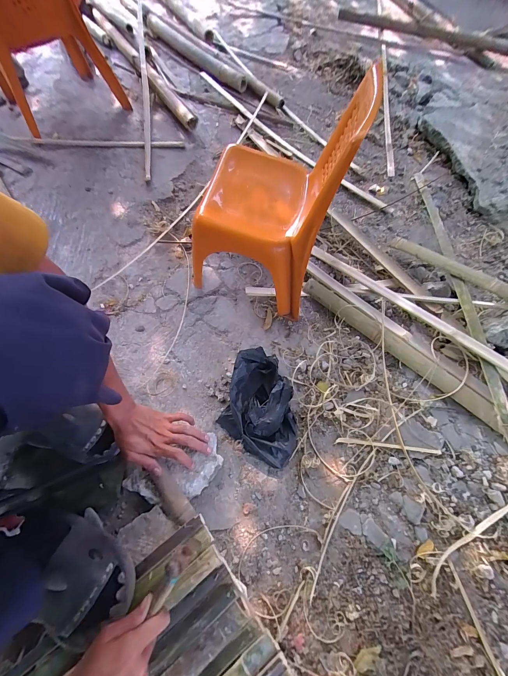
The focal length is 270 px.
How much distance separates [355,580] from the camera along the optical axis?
0.514m

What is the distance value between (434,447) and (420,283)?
16.87 inches

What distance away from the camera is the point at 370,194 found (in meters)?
0.881

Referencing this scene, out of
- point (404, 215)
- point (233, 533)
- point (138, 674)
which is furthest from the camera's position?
point (404, 215)

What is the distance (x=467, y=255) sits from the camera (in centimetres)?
78.4

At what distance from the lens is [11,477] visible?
562 mm

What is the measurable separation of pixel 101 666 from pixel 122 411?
327 mm

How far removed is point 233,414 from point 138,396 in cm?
23.7

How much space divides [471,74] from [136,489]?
6.867ft

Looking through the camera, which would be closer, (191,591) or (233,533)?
(191,591)

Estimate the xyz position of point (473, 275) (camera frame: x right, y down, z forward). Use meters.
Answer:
(0.538, -0.154, 0.663)

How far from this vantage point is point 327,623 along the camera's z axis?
19.38 inches

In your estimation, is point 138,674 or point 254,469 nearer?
point 138,674

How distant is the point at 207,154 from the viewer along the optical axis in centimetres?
98.1

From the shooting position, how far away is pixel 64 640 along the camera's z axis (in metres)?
0.402

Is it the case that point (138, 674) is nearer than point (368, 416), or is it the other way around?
point (138, 674)

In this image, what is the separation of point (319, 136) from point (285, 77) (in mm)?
416

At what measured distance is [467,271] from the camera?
26.64 inches

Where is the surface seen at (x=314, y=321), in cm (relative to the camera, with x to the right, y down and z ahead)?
(16.2, -4.5, 72.6)

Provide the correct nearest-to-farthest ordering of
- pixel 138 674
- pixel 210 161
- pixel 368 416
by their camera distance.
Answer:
pixel 138 674, pixel 368 416, pixel 210 161

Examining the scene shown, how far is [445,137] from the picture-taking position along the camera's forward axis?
2.970 ft

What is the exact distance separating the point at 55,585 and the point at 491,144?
1612 millimetres

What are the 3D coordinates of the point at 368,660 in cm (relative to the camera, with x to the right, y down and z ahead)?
(19.7, 55.7, 46.6)
